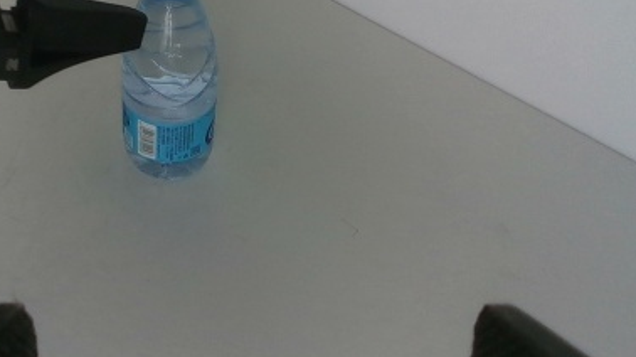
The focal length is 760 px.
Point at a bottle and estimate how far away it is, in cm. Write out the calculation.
Location: (170, 69)
Endpoints: (123, 63), (216, 63)
Span in pixels = 216 − 123 = 93 px
Physical span ≈ 6.0 cm
Distance from the camera = focal length × physical span ÷ span in pixels = 760 × 6.0 ÷ 93 = 49.0 cm
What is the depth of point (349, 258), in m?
0.514
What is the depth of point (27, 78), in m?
0.376
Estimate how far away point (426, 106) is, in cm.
62.4
